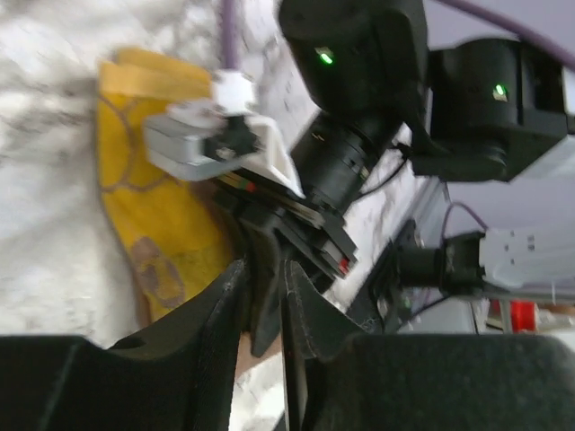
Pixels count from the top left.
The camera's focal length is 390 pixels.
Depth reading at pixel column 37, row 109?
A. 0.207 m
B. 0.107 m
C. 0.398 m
A. 0.207 m
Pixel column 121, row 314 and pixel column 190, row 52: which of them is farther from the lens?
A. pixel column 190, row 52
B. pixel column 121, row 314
A. pixel column 190, row 52
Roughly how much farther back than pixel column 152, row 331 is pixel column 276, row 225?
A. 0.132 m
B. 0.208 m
A. 0.132 m
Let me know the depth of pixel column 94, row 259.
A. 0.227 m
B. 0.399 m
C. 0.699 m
A. 0.227 m
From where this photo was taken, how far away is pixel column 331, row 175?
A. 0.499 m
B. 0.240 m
B. 0.240 m
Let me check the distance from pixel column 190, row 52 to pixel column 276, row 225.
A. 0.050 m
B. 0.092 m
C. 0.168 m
C. 0.168 m
